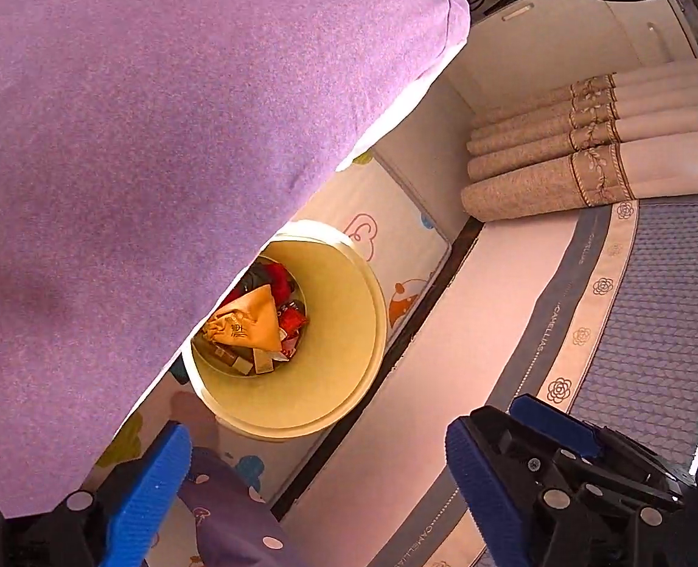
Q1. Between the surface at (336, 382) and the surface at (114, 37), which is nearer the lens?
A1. surface at (114, 37)

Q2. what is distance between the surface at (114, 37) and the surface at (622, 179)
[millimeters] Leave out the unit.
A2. 739

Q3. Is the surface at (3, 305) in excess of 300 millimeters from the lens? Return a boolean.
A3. False

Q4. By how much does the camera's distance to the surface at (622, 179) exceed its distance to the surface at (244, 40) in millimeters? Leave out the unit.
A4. 354

